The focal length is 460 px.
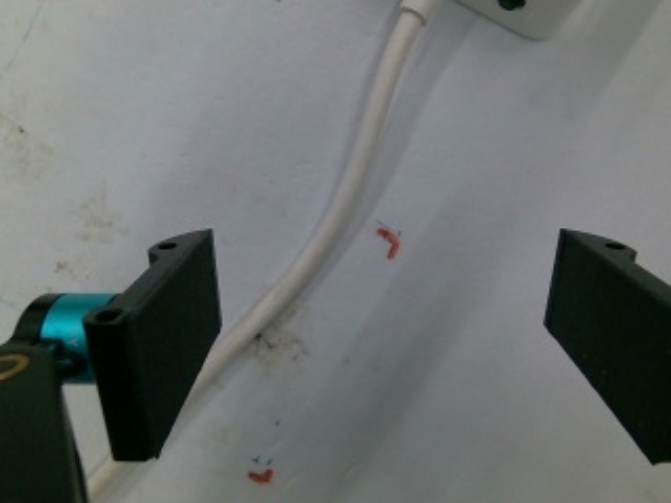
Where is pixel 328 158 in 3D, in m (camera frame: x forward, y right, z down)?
(0.160, -0.002, -0.033)

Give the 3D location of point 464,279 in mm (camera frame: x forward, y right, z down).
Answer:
(158, 45, 10)

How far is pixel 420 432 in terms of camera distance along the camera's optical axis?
16.2 cm

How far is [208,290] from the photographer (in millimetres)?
110

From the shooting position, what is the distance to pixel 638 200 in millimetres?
151

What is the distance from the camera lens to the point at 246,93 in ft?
0.531

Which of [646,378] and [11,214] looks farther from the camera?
[11,214]

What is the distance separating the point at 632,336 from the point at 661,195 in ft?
0.320

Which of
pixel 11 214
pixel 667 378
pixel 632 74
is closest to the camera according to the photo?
pixel 667 378

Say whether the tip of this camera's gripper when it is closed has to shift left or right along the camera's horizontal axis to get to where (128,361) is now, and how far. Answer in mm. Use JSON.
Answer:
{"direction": "left", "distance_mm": 44}

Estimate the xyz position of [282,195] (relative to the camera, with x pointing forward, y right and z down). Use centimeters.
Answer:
(16.2, -1.9, -2.0)

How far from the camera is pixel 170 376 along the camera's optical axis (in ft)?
0.273

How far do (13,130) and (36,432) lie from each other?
0.158 m

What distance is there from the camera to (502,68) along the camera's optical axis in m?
0.153

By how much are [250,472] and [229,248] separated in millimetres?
83

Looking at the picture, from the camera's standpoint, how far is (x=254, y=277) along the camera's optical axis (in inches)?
6.48

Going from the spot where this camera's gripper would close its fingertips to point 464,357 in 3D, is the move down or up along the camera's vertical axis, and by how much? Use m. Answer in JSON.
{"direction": "down", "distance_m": 0.030}

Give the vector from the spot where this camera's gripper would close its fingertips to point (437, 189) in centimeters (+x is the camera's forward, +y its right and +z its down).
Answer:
(4.4, 2.4, -2.9)

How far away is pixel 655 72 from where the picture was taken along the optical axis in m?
0.149

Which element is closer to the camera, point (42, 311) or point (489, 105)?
point (42, 311)

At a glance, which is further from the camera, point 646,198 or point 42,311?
point 646,198

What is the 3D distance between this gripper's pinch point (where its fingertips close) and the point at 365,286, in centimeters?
4.8

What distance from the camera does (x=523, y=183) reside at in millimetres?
155

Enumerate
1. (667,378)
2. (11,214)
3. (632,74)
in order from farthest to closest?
(11,214)
(632,74)
(667,378)

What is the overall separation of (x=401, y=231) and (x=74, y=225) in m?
0.120

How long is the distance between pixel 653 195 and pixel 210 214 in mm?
153

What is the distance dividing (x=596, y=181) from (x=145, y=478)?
0.195m
